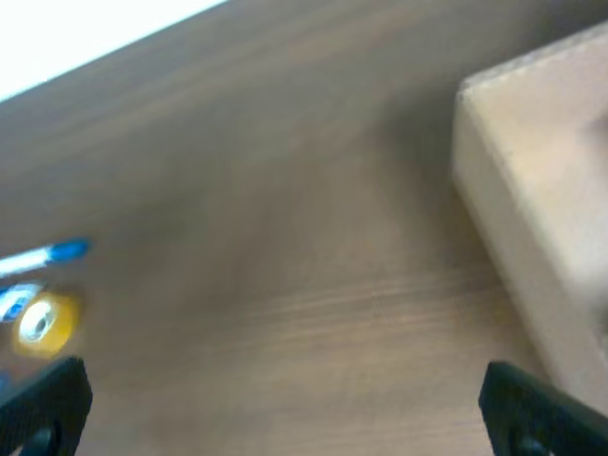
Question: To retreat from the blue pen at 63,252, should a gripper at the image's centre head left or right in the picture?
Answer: right

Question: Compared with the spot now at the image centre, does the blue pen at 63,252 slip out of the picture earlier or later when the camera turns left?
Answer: later

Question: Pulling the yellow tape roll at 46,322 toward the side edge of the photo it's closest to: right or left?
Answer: left

